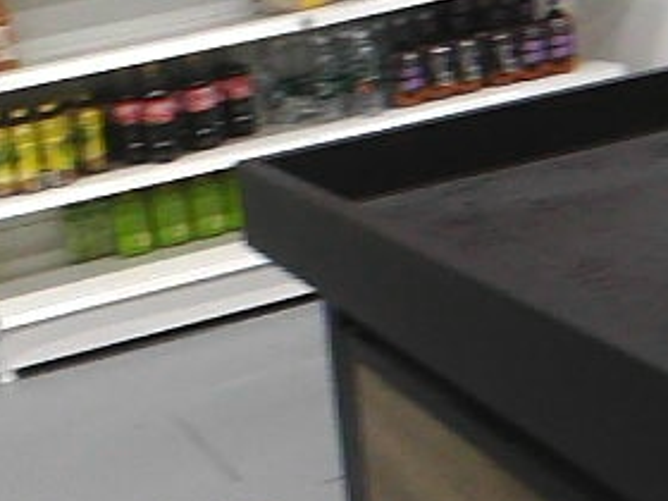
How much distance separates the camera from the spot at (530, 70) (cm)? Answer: Maybe 349.1 cm.
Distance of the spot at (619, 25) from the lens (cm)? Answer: 361.5 cm from the camera.
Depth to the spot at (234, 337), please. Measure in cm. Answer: Maybe 302.6 cm.
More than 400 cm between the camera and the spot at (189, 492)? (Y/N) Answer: N
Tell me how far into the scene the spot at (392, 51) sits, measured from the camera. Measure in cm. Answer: It's about 324.4 cm away.
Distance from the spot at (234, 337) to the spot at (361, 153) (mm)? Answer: 1684 mm
